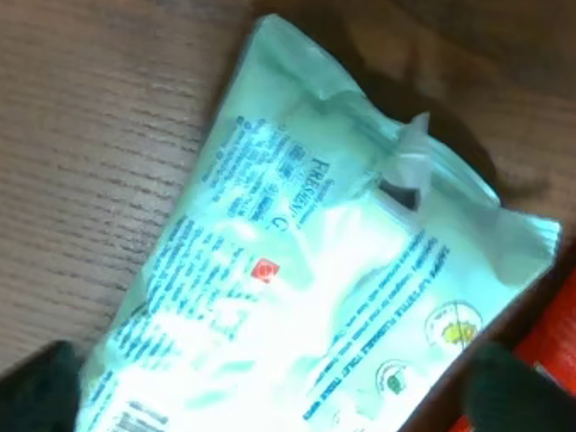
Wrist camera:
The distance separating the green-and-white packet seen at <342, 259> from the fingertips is 3.3 cm.
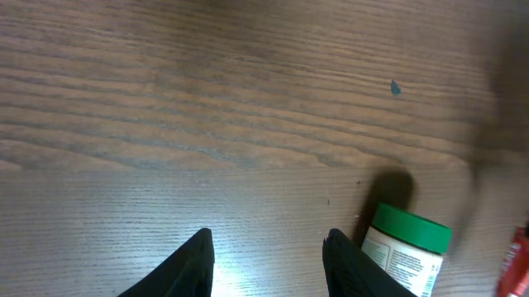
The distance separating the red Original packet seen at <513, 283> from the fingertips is 45.0 cm.
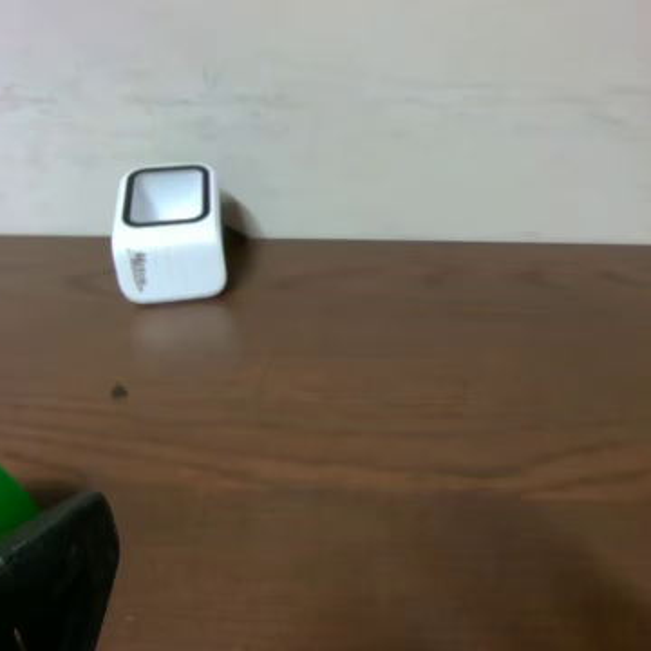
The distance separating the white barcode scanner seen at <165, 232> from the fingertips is 43.2 cm.
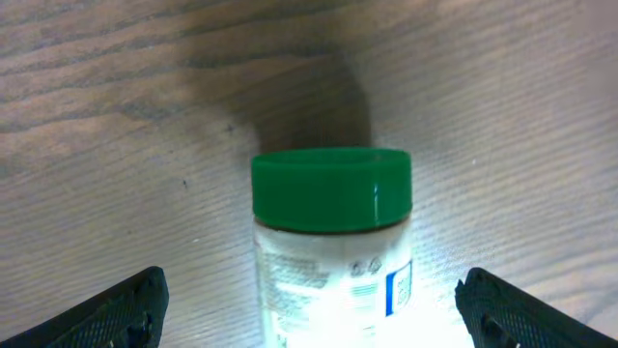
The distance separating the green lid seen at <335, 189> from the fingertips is 3.0 cm.
